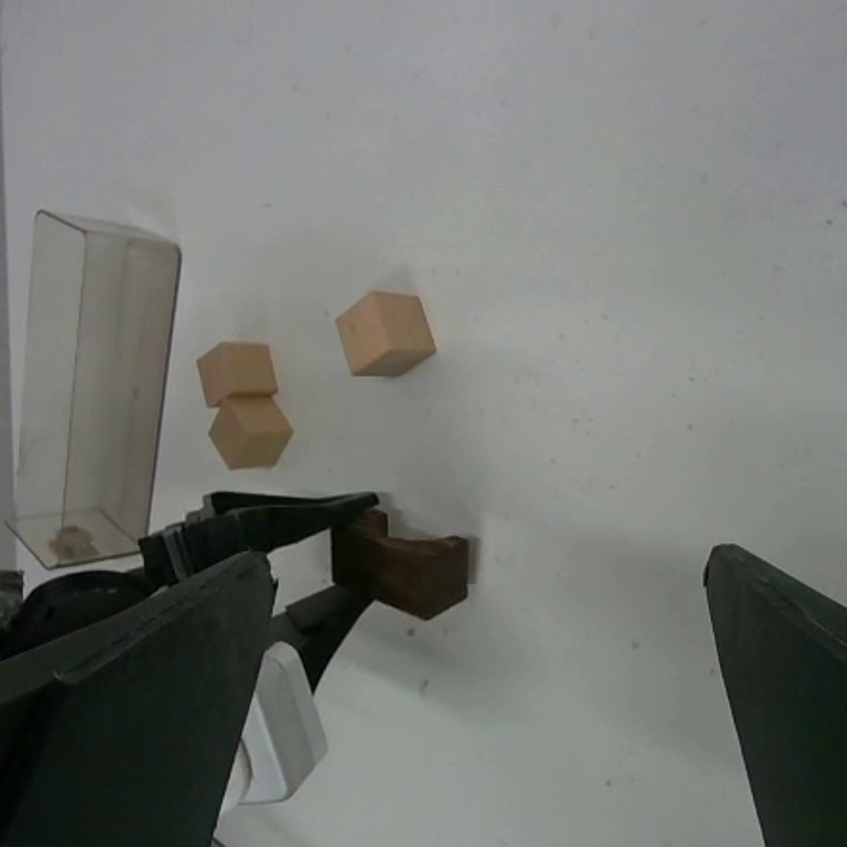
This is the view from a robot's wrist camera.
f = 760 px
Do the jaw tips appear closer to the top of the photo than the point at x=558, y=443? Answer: no
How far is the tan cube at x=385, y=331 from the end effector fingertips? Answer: ~211 millimeters
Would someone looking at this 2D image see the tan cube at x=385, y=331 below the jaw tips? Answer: no
